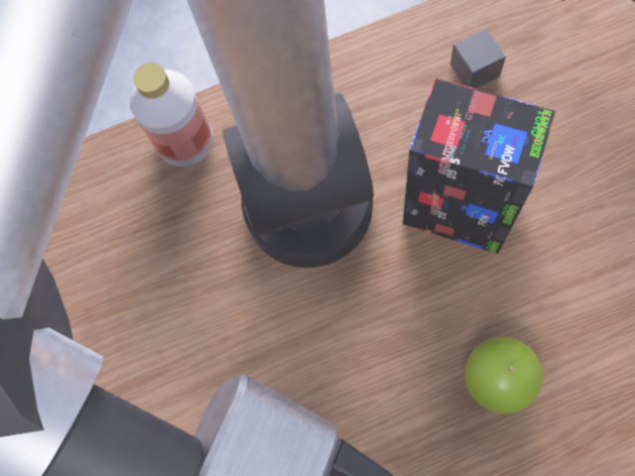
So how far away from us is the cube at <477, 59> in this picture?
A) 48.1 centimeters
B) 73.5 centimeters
B)

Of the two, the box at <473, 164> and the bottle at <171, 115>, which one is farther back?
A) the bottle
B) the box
A)

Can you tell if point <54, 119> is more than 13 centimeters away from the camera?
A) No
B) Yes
B)

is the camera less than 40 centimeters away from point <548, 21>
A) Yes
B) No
B)

